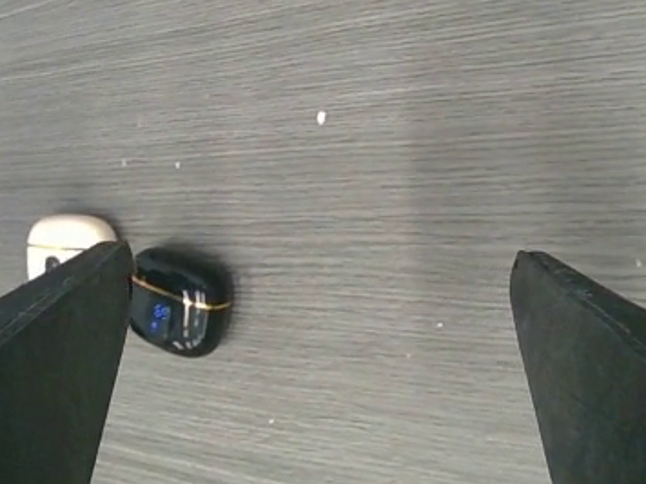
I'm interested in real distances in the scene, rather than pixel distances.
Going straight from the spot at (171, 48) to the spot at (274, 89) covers 0.063 m.
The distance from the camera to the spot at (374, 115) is 0.281 m.
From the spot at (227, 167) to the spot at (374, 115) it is 0.076 m.
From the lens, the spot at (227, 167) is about 0.320 m away.
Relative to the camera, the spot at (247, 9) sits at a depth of 0.307 m.
